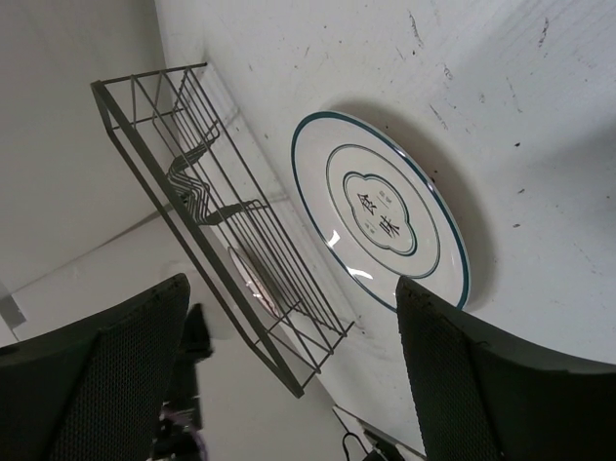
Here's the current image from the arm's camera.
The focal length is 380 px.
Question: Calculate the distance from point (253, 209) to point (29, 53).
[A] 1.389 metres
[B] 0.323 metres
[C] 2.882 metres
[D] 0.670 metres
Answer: B

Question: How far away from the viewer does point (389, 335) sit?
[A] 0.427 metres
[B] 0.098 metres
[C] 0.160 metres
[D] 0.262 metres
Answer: A

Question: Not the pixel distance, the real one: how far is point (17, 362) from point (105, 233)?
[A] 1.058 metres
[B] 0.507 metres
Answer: A

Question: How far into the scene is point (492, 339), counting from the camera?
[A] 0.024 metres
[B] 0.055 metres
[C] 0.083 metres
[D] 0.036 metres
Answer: C

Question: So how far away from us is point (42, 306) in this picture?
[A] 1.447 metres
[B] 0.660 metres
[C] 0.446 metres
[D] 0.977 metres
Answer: D

